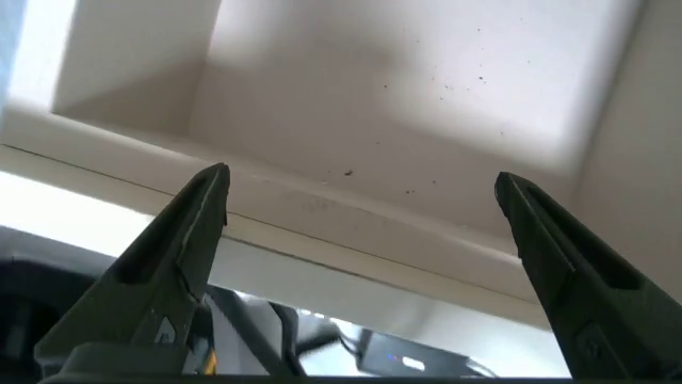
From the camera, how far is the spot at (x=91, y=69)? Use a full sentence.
The camera sees the spot at (x=91, y=69) at a depth of 17.6 cm.
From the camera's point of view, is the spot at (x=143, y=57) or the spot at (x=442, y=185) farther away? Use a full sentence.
Of the spot at (x=442, y=185) and the spot at (x=143, y=57), the camera is farther from the spot at (x=442, y=185).
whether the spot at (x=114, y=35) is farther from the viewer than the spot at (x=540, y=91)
No
